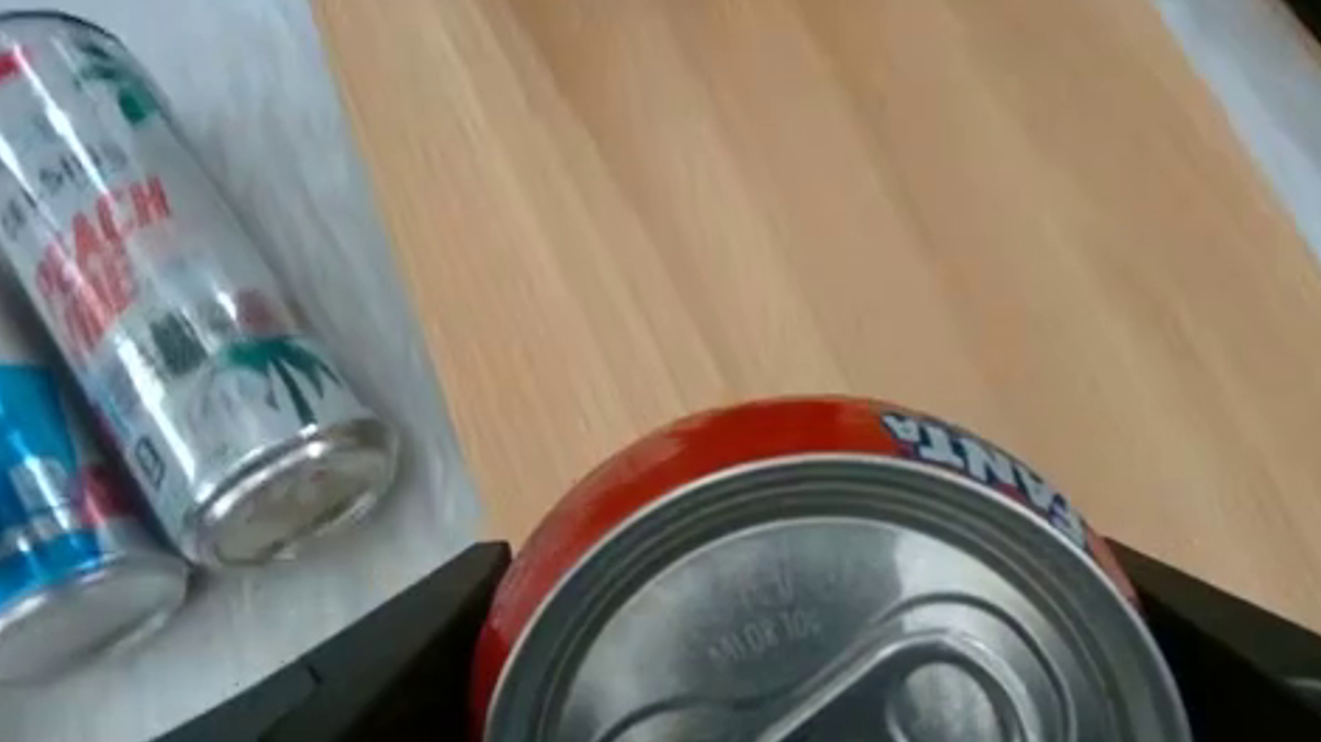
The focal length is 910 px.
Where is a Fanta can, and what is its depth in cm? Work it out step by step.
Position in the image: (838, 687)
Edge pixels: (473, 675), (1170, 675)
Size in pixels = 1170 - 473 = 697 px
Physical size ≈ 5.8 cm
Distance from the camera = focal length × physical size / size in pixels = 910 × 5.8 / 697 = 7.6 cm
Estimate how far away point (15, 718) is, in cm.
25.4
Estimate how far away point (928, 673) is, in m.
0.073
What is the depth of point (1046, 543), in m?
0.074
